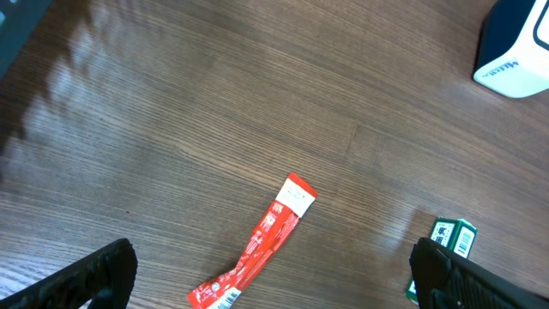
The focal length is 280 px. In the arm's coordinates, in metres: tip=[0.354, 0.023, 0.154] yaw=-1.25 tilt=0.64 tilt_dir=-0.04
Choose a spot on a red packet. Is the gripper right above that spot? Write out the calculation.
Red packet: pixel (216, 293)
Spot straight below the gripper: (225, 215)
Error right in the image ≈ -0.007 m
Error up in the image ≈ -0.065 m
Image right, in the arm's axes = (cos(yaw), sin(yaw)) = (cos(-1.25), sin(-1.25)) = (0.315, -0.949)
Image up, in the arm's axes = (-sin(yaw), cos(yaw)) = (0.949, 0.315)
Move = error right * image right + error up * image up = -0.007 * (0.315, -0.949) + (-0.065) * (0.949, 0.315) = (-0.064, -0.014) m
Target = tip + move = (0.354, 0.023) + (-0.064, -0.014) = (0.290, 0.009) m
Length of the move = sqrt((-0.064)^2 + (-0.014)^2) = 0.066 m
Lined up (within 0.02 m)? 0.066 >= 0.02, so no
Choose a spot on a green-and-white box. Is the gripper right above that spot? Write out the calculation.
Green-and-white box: pixel (452, 232)
Spot straight below the gripper: (225, 215)
Error right in the image ≈ 0.231 m
Error up in the image ≈ -0.017 m
Image right, in the arm's axes = (cos(yaw), sin(yaw)) = (cos(-1.25), sin(-1.25)) = (0.315, -0.949)
Image up, in the arm's axes = (-sin(yaw), cos(yaw)) = (0.949, 0.315)
Move = error right * image right + error up * image up = 0.231 * (0.315, -0.949) + (-0.017) * (0.949, 0.315) = (0.057, -0.225) m
Target = tip + move = (0.354, 0.023) + (0.057, -0.225) = (0.411, -0.202) m
Length of the move = sqrt(0.057^2 + (-0.225)^2) = 0.232 m
Lined up (within 0.02 m)? 0.232 >= 0.02, so no
